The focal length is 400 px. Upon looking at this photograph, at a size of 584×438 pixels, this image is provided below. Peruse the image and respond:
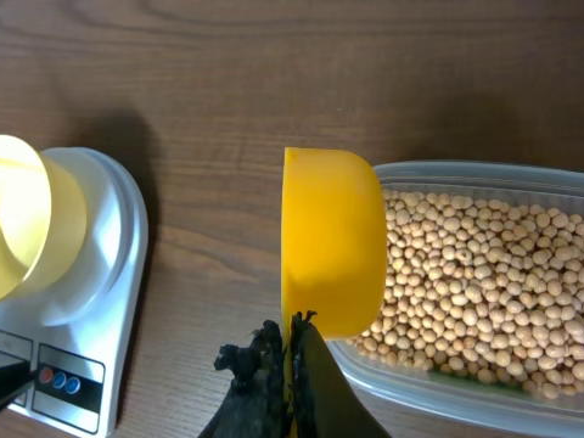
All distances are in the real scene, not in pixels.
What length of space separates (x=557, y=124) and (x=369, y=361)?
7.46 inches

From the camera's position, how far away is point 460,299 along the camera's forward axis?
20.2cm

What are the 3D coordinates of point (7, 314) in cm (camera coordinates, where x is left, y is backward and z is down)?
(23.6, -31.6, 7.9)

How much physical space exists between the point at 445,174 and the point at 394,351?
9.5cm

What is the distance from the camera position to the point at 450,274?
208 mm

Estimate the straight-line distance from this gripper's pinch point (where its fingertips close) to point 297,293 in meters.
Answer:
0.019

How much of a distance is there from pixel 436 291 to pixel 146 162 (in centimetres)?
24.8

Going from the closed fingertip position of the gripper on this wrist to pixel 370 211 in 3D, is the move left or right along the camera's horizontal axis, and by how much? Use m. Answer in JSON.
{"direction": "right", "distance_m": 0.027}

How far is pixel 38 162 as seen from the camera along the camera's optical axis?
0.265 m

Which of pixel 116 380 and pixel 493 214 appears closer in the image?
pixel 493 214

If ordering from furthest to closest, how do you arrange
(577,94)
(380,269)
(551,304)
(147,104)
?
(147,104)
(577,94)
(551,304)
(380,269)

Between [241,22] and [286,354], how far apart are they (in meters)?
0.313

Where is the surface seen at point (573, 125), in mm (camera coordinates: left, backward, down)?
(-175, -250, -58)

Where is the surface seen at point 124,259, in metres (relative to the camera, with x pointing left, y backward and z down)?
(0.126, -0.291, 0.031)

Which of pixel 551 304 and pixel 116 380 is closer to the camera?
pixel 551 304

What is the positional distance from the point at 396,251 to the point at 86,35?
0.357 m

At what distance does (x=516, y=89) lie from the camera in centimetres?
26.2

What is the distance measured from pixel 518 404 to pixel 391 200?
113mm

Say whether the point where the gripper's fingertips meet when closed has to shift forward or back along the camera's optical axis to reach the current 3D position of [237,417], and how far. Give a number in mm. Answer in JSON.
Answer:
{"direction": "back", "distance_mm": 33}

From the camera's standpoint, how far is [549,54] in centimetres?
26.0

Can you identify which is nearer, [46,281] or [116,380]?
[46,281]

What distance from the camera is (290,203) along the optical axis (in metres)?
0.111

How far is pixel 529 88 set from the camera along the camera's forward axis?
0.260 metres

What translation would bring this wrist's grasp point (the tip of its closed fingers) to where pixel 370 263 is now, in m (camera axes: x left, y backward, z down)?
(-0.026, -0.018, -0.022)

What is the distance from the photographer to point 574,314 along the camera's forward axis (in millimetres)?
190

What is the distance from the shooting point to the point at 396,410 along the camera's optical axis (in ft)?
0.822

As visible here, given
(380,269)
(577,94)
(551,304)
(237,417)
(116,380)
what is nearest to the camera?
(237,417)
